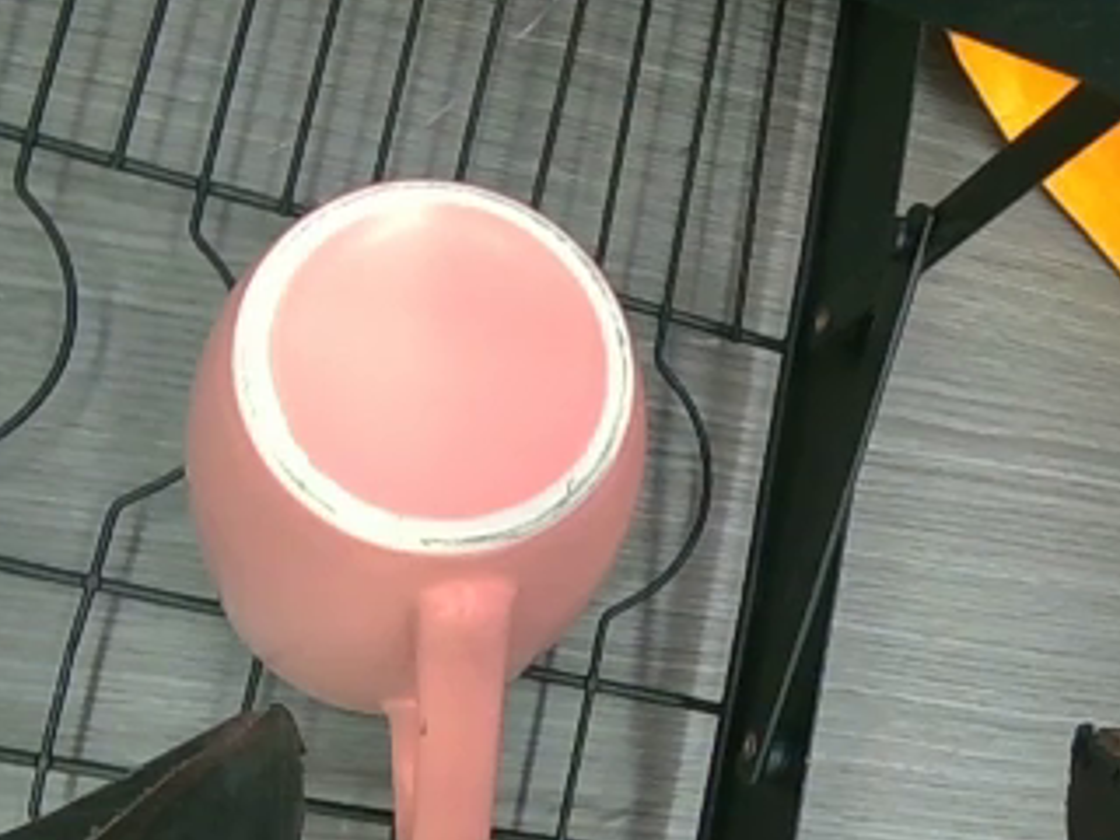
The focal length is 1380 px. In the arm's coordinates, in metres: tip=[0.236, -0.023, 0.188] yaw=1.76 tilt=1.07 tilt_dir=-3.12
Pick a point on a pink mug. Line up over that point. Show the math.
Pink mug: at (414, 425)
Spot straight below the gripper: (473, 792)
Offset right in the image: about -0.026 m
Offset up in the image: about 0.049 m
Image right, in the arm's axes = (cos(yaw), sin(yaw)) = (cos(1.76), sin(1.76)) = (-0.188, 0.982)
Image up, in the arm's axes = (-sin(yaw), cos(yaw)) = (-0.982, -0.188)
Move = offset right * image right + offset up * image up = -0.026 * (-0.188, 0.982) + 0.049 * (-0.982, -0.188) = (-0.043, -0.035) m
Target = tip + move = (0.236, -0.023) + (-0.043, -0.035) = (0.193, -0.058) m
Length of the move = sqrt((-0.043)^2 + (-0.035)^2) = 0.055 m
Lined up to begin with (within 0.02 m)? 0.055 >= 0.02, so no
